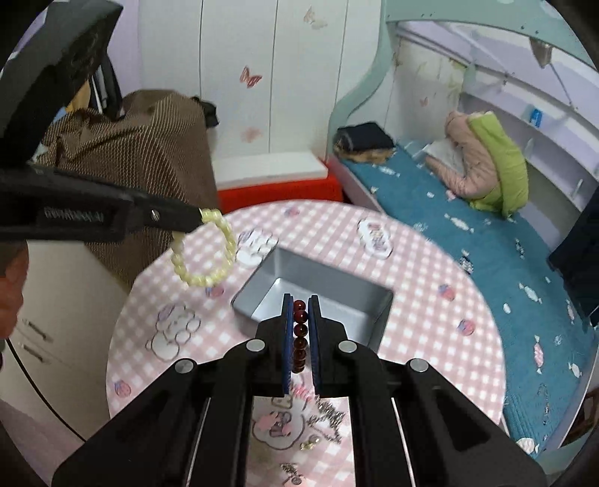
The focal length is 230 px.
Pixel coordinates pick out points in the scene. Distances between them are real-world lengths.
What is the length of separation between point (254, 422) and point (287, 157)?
1328mm

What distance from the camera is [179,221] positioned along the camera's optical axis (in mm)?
125

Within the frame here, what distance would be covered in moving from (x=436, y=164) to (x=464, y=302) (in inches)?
47.73

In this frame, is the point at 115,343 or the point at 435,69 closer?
the point at 115,343

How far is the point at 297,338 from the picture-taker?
11.4cm

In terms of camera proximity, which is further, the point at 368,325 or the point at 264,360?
the point at 368,325

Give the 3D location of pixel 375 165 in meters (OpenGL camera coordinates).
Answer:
(0.436, 0.448, -1.222)

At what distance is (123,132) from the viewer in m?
0.432

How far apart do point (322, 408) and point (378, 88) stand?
1594 mm

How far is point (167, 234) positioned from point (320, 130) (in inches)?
44.04

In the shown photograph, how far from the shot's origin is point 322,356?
7.8cm

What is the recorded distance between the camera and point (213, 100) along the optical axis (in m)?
1.036

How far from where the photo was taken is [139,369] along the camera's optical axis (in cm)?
19.6

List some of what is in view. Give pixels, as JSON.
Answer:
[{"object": "dark red bead bracelet", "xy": [300, 333]}, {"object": "box", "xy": [345, 316]}]

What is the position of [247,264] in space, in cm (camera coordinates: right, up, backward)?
(-7.4, -3.1, -32.7)

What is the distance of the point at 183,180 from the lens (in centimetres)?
62.4

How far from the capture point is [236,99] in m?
1.067

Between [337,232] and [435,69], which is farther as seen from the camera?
[435,69]
